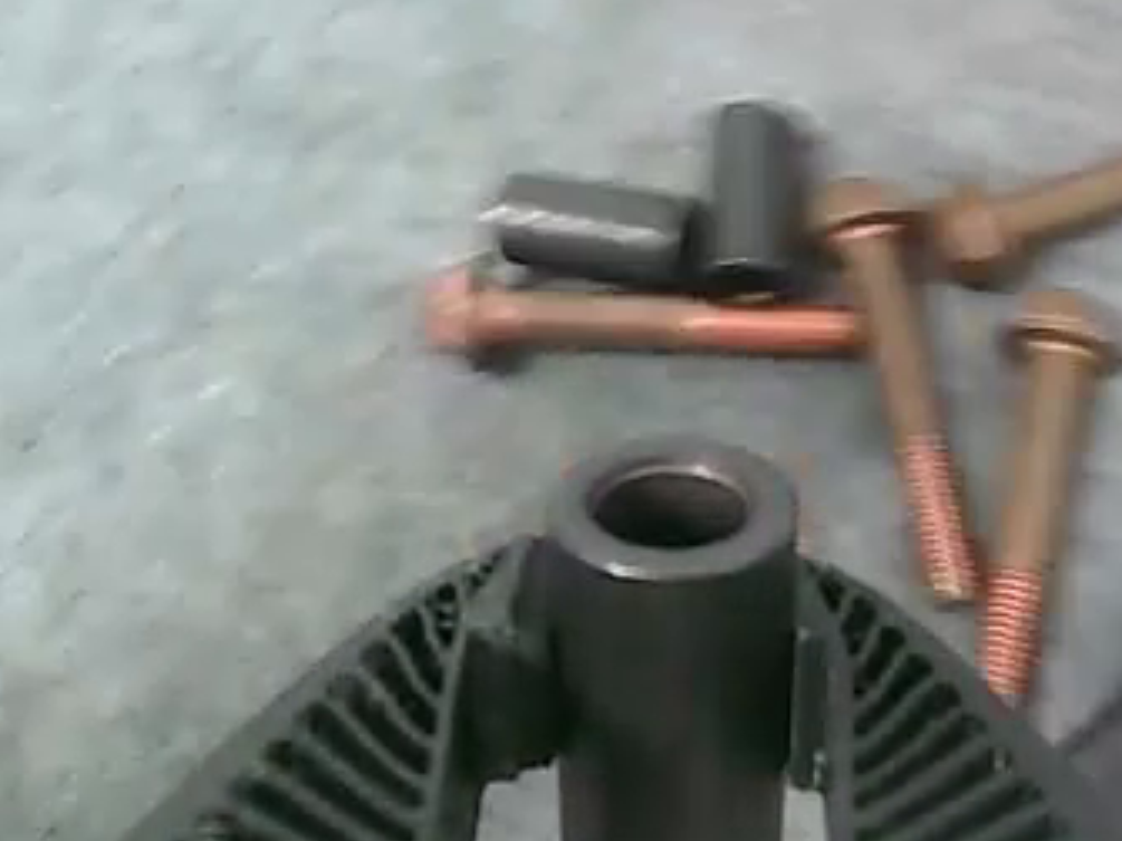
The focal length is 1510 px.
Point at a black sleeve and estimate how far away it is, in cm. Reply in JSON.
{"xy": [671, 712], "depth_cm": 11.8}
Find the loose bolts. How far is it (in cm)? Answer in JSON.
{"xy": [902, 397], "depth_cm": 25.0}
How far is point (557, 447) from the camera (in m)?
0.263
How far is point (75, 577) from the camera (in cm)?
26.1
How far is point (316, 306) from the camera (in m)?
0.282
